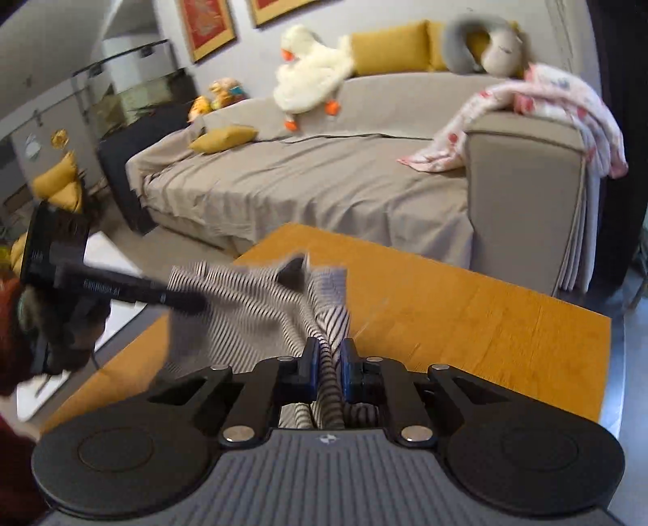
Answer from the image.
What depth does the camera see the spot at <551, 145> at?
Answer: Depth: 379 mm.
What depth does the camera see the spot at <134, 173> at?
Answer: Depth: 1783 mm.
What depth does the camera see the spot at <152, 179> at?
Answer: Depth: 1781 mm.
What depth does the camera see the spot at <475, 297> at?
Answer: Depth: 321 mm.
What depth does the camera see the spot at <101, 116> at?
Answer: Depth: 1710 mm.
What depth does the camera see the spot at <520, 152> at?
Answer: Depth: 424 mm.
